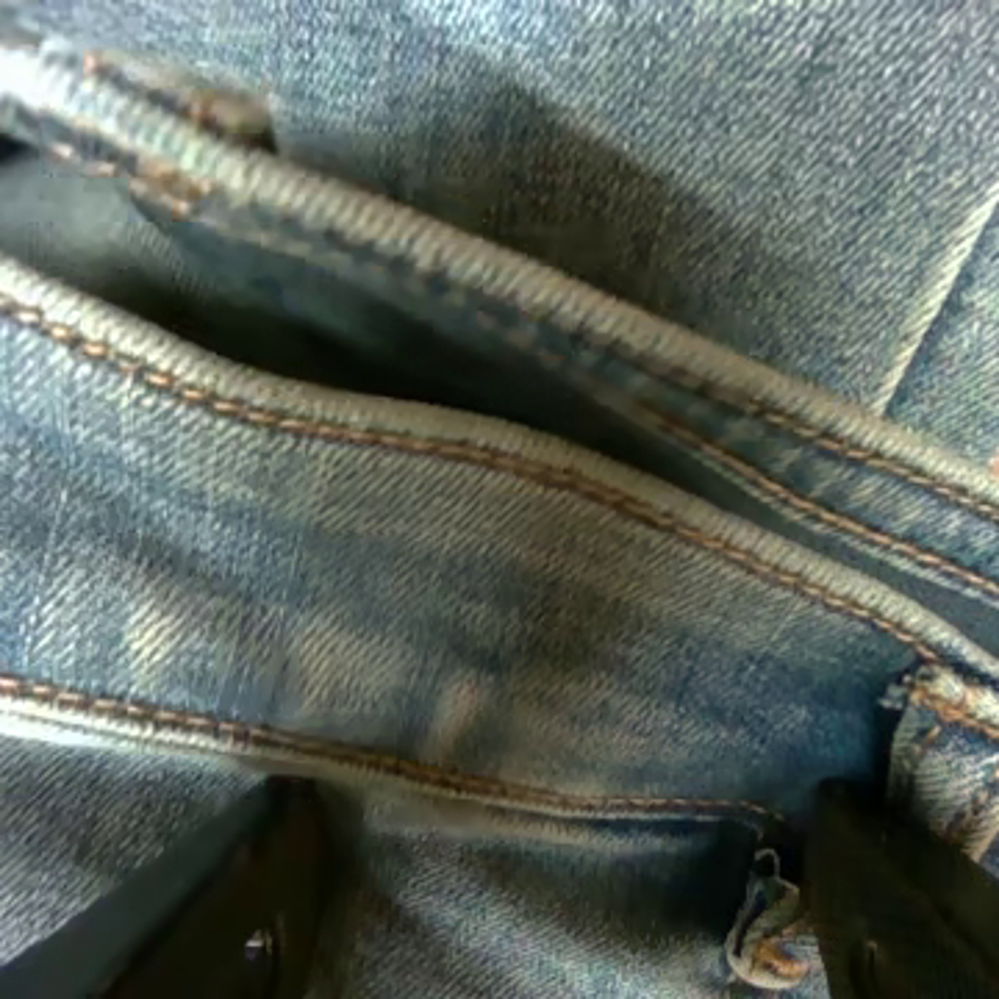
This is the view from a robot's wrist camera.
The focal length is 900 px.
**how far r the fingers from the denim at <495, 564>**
Around 1.2 inches

